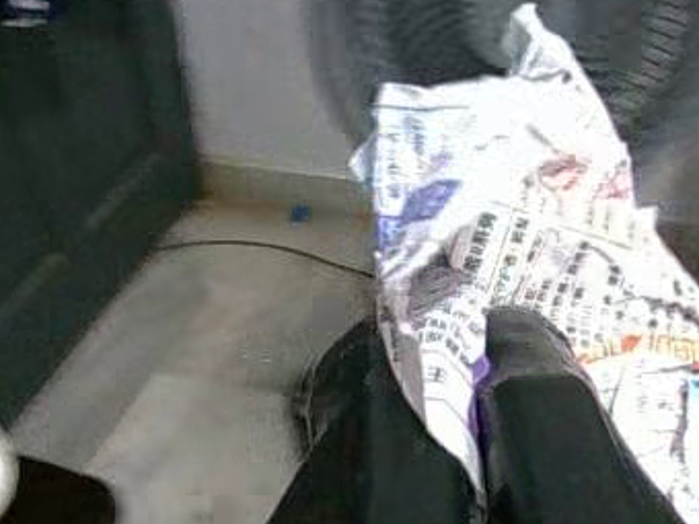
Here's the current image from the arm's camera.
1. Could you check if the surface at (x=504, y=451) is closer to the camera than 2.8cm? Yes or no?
no
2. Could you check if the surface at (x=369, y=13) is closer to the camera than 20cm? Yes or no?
no
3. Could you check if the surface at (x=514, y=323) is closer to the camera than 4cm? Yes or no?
no
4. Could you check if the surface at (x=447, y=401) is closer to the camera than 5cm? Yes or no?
no
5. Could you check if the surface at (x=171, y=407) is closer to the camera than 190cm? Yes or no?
yes
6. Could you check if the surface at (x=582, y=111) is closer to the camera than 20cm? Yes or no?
yes
